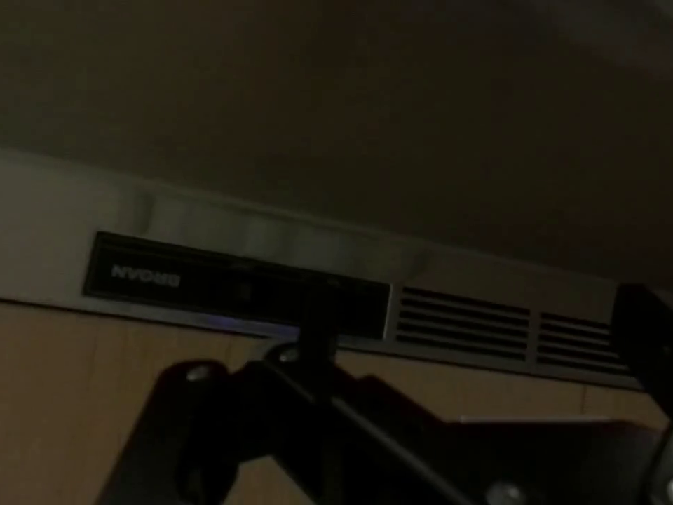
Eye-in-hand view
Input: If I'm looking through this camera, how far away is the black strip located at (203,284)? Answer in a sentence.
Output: Relative to the camera, the black strip located at (203,284) sits at a depth of 0.253 metres.
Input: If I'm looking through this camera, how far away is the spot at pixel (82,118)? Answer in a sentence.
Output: Relative to the camera, the spot at pixel (82,118) sits at a depth of 0.209 metres.
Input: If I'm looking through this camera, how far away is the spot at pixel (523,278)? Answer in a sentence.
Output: Relative to the camera, the spot at pixel (523,278) sits at a depth of 0.292 metres.
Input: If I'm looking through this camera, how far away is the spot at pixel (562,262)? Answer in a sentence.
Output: Relative to the camera, the spot at pixel (562,262) sits at a depth of 0.287 metres.
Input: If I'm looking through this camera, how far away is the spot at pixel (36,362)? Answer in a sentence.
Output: Relative to the camera, the spot at pixel (36,362) sits at a depth of 0.239 metres.
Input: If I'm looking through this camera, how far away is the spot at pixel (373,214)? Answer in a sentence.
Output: Relative to the camera, the spot at pixel (373,214) sits at a depth of 0.257 metres.
